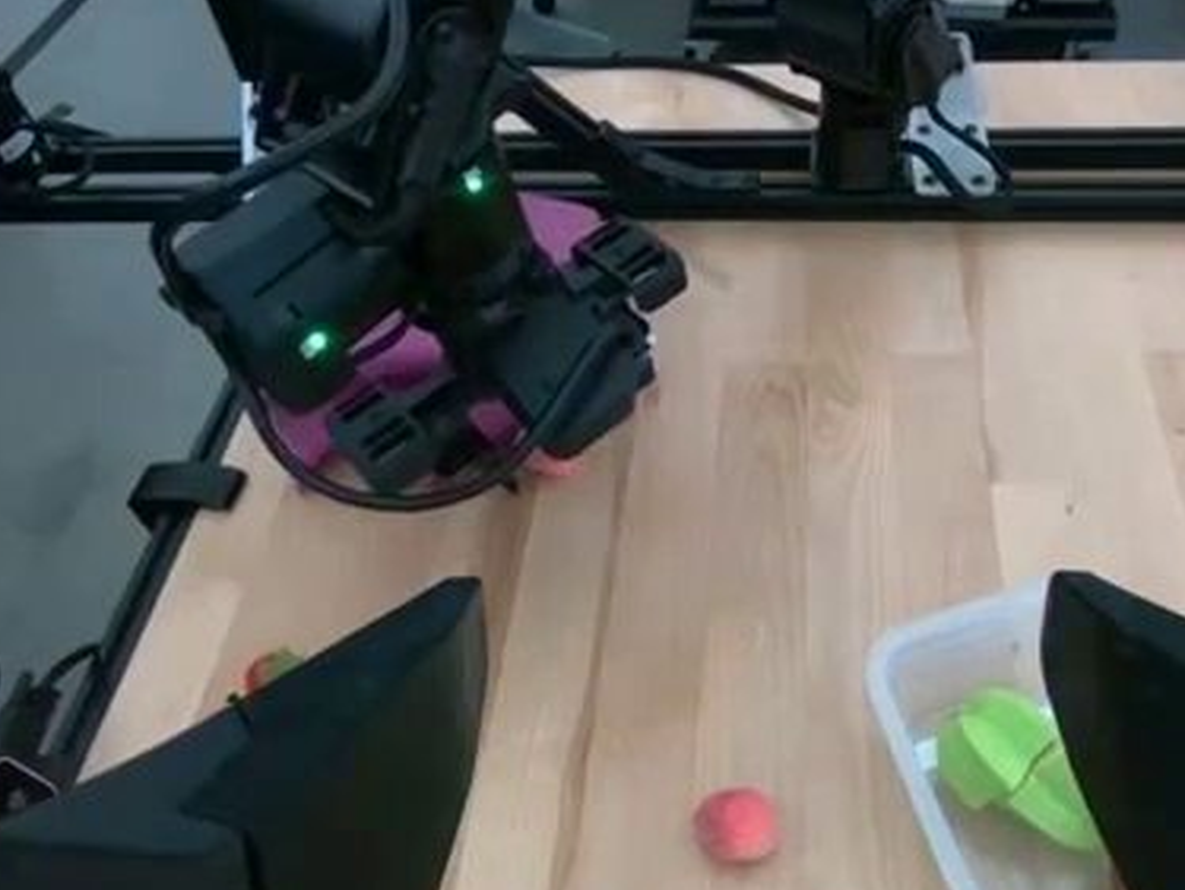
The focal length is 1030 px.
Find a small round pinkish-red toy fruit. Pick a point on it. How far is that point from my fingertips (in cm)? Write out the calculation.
Where the fingertips would meet: at (761, 618), depth ≈ 10.9 cm
Small round pinkish-red toy fruit: at (733, 818), depth ≈ 40.7 cm
Ahead = object depth - fingertip depth = 40.7 - 10.9 = 29.8 cm
Right of the fingertips ≈ 1.8 cm
Down from the fingertips ≈ 13.1 cm
Straight-line distance = √(ahead² + right² + down²) = √(29.8² + 1.8² + 13.1²) = 32.6 cm
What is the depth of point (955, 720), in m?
0.41
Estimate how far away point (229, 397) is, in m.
0.60
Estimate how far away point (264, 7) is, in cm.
34.3
